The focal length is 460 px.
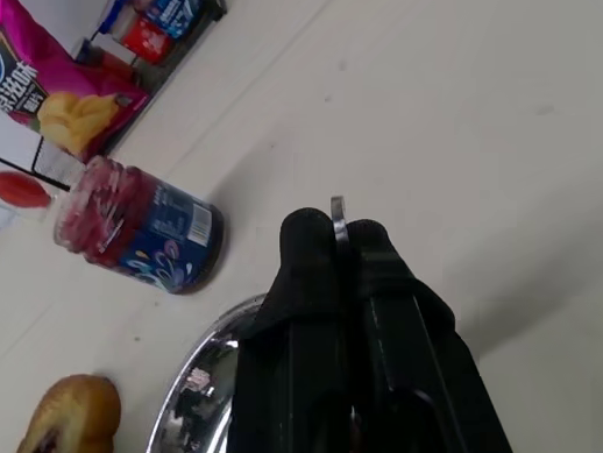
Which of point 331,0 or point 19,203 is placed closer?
point 331,0

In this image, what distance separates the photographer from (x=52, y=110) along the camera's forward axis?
496 mm

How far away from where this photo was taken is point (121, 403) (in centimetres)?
28.8

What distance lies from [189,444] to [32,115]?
0.448m

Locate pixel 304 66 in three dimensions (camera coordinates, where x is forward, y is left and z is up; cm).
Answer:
(30.1, -0.2, 10.5)

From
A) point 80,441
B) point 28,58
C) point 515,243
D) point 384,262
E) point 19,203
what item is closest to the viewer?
point 384,262

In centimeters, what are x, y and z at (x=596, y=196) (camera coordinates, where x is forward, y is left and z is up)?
(13.7, -8.7, 0.9)

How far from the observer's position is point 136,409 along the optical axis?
27.1 centimetres

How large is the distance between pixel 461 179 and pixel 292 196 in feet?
0.324

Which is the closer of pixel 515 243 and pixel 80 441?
pixel 515 243

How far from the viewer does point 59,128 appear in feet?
1.686

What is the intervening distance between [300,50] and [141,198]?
153mm

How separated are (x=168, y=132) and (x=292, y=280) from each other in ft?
1.311

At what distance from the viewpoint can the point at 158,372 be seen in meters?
0.270

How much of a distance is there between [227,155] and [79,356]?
0.203 metres

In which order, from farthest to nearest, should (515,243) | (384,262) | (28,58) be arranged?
(28,58) → (515,243) → (384,262)

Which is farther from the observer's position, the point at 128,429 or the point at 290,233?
the point at 128,429

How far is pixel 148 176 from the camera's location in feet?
0.842

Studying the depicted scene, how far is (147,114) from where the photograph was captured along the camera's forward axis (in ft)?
1.700

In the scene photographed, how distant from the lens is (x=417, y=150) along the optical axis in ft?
0.644

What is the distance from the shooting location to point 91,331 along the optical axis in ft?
1.219

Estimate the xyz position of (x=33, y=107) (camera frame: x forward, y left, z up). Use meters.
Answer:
(0.493, 0.297, 0.131)

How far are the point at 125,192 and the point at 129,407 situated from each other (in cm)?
13.3
